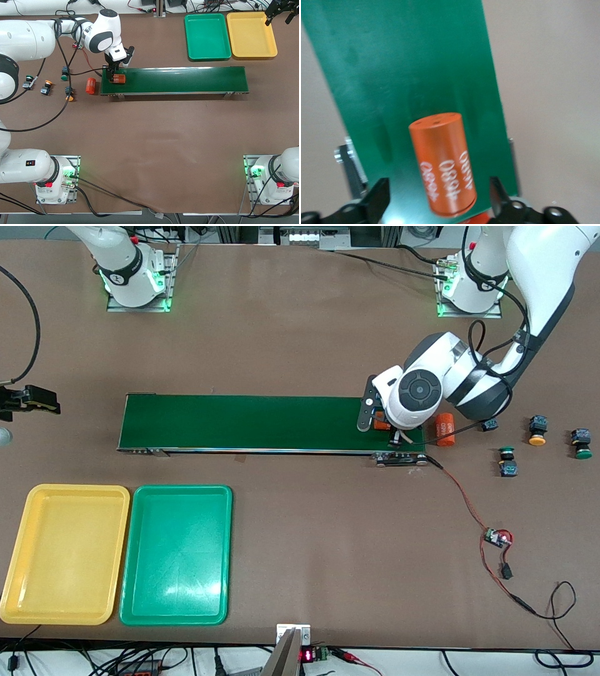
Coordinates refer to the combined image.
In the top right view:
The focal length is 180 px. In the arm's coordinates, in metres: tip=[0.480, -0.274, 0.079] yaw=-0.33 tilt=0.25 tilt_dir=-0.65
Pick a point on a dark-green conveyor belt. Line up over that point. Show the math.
Dark-green conveyor belt: pixel (418, 70)
Where the gripper would land: (440, 182)
Offset right in the image ≈ -0.013 m
Offset up in the image ≈ 0.101 m
Image right, in the arm's axes = (cos(yaw), sin(yaw)) = (cos(-0.33), sin(-0.33)) = (0.946, -0.324)
Image up, in the arm's axes = (-sin(yaw), cos(yaw)) = (0.324, 0.946)
Move = offset right × image right + offset up × image up = -0.013 × (0.946, -0.324) + 0.101 × (0.324, 0.946) = (0.020, 0.100) m
New position = tip + move = (0.480, -0.274) + (0.020, 0.100) = (0.500, -0.174) m
Distance to move = √(0.020² + 0.100²) = 0.102 m
Lined up already (within 0.02 m)? 0.102 ≥ 0.02, so no
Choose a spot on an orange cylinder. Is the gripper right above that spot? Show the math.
Orange cylinder: pixel (443, 163)
Where the gripper would land: (440, 182)
Offset right in the image ≈ 0.000 m
Offset up in the image ≈ 0.027 m
Image right, in the arm's axes = (cos(yaw), sin(yaw)) = (cos(-0.33), sin(-0.33)) = (0.946, -0.324)
Image up, in the arm's axes = (-sin(yaw), cos(yaw)) = (0.324, 0.946)
Move = offset right × image right + offset up × image up = 0.000 × (0.946, -0.324) + 0.027 × (0.324, 0.946) = (0.009, 0.026) m
New position = tip + move = (0.480, -0.274) + (0.009, 0.026) = (0.489, -0.248) m
Distance to move = √(0.009² + 0.026²) = 0.028 m
Lined up (within 0.02 m)? 0.028 ≥ 0.02, so no
